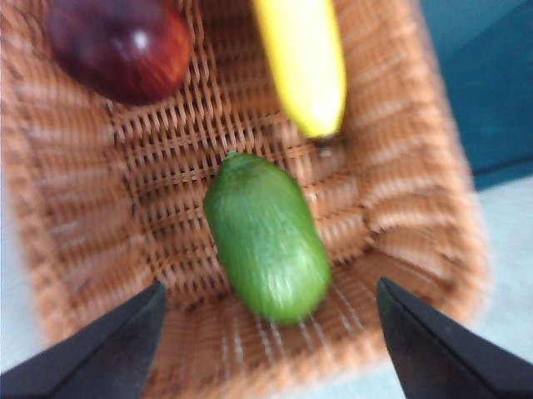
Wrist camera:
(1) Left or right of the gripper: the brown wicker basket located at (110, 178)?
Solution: left
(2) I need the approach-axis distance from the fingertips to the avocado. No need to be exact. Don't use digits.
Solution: four centimetres
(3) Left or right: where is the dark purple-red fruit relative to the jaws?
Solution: left
